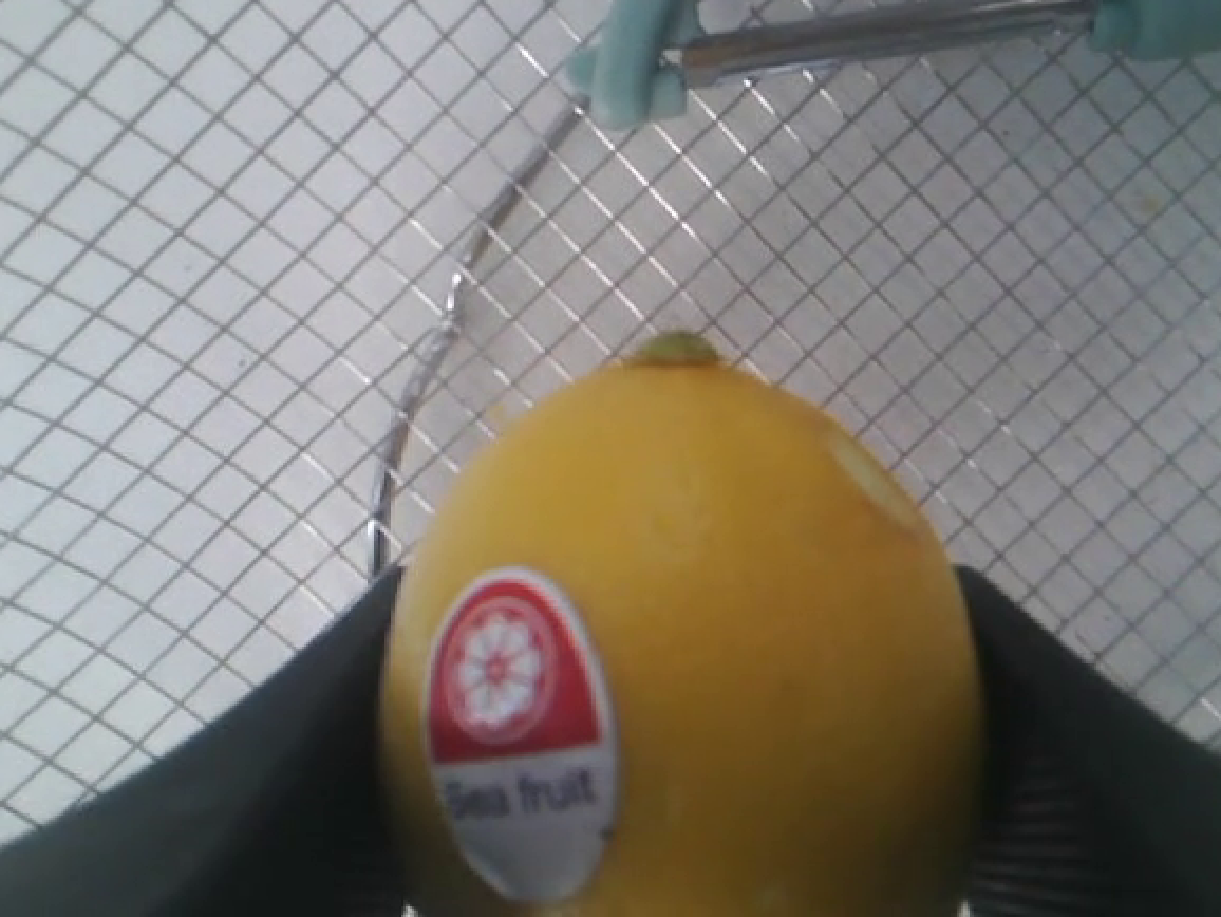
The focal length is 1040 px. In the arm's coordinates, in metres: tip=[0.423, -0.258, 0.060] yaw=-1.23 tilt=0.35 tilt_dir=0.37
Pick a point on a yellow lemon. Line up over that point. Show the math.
Yellow lemon: at (693, 624)
Spot straight below the gripper: (683, 640)
Gap right in the image ≈ 0.001 m
Gap up in the image ≈ 0.012 m
Image right, in the arm's axes = (cos(yaw), sin(yaw)) = (cos(-1.23), sin(-1.23)) = (0.334, -0.942)
Image up, in the arm's axes = (-sin(yaw), cos(yaw)) = (0.942, 0.334)
Move = gap right · image right + gap up · image up = 0.001 · (0.334, -0.942) + 0.012 · (0.942, 0.334) = (0.012, 0.003) m
Goal = tip + move = (0.423, -0.258) + (0.012, 0.003) = (0.435, -0.255) m
Distance to move = √(0.012² + 0.003²) = 0.012 m
Already lined up (within 0.02 m)? 0.012 < 0.02, so yes
